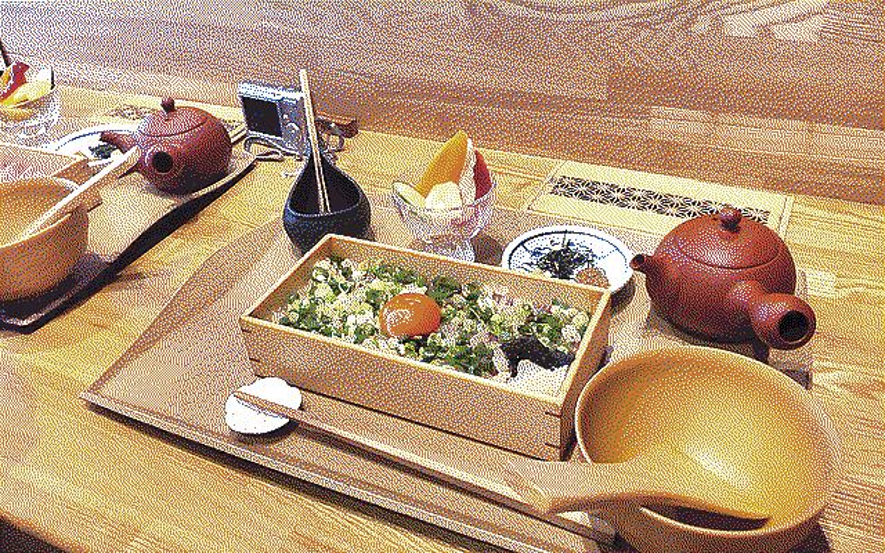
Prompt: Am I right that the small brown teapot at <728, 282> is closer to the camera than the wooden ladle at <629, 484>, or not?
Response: no

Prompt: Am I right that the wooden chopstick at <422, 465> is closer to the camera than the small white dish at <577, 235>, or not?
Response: yes

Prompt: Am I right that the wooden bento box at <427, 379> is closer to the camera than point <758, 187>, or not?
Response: yes

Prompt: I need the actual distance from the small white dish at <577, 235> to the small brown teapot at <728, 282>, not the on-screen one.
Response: Somewhere around 16.4 centimetres.

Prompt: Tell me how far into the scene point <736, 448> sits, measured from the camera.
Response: I'd estimate 61.4 centimetres.

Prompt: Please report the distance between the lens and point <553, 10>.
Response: Depth: 94.0 centimetres.

